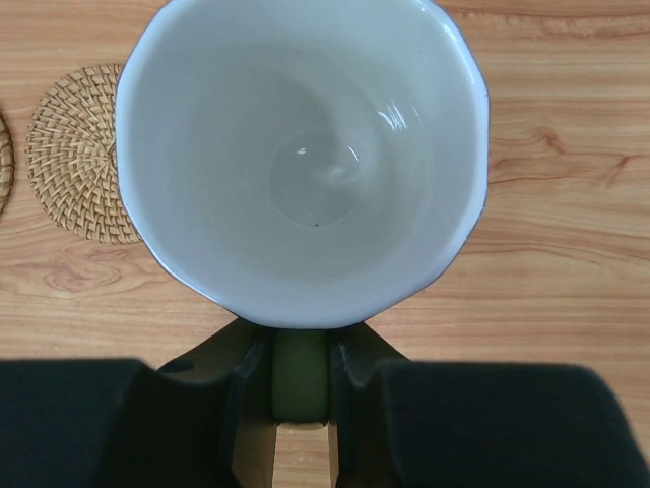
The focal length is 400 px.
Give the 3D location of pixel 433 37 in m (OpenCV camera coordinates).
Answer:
(0.024, -0.044, 0.084)

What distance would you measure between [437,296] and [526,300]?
49mm

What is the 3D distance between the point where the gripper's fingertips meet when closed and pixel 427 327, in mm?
100

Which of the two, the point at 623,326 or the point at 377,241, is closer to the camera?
the point at 377,241

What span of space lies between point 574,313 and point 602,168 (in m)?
0.08

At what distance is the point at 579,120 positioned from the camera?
8.13 inches

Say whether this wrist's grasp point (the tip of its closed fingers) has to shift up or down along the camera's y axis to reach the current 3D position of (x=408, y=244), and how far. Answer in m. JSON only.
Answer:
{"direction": "up", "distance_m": 0.019}

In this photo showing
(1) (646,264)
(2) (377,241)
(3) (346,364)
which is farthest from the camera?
(1) (646,264)

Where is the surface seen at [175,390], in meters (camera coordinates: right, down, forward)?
(-0.016, 0.016, 0.042)

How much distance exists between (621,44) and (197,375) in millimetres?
255

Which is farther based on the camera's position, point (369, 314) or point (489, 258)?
point (489, 258)

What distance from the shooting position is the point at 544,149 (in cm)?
20.9

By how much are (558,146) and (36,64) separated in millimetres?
289

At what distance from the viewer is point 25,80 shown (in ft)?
0.71

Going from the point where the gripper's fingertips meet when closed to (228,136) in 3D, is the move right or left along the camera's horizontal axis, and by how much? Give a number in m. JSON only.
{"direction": "left", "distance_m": 0.019}

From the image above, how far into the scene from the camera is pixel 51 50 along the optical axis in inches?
8.50

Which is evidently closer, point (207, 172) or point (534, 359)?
point (207, 172)

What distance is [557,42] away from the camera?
0.669 feet

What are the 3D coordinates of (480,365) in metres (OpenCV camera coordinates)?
(0.014, 0.011, 0.034)

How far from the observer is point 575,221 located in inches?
8.30

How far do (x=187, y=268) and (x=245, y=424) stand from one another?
3.8 cm

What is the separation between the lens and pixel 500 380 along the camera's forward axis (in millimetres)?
33

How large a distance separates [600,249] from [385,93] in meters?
0.18

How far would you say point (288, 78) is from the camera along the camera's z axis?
106 millimetres

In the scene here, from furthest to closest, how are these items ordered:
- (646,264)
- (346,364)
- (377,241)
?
(646,264) → (377,241) → (346,364)

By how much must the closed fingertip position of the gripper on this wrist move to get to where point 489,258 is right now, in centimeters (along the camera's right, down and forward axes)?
(9.7, -1.0, 6.6)

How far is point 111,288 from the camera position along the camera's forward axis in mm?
226
